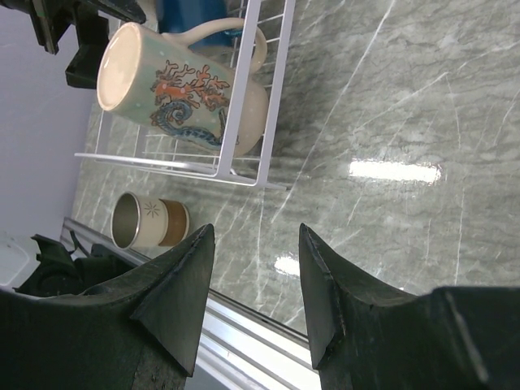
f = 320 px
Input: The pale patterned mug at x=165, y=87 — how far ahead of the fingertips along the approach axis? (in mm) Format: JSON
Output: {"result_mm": 142}
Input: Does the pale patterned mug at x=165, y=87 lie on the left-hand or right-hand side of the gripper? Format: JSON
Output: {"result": "left"}
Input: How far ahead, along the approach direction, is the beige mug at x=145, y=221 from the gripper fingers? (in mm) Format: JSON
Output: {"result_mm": 151}
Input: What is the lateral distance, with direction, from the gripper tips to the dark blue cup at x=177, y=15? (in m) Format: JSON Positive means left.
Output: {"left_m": 0.084}
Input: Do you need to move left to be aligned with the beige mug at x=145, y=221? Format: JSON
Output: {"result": true}
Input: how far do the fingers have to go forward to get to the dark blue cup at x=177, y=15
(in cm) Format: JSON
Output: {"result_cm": 25.0}
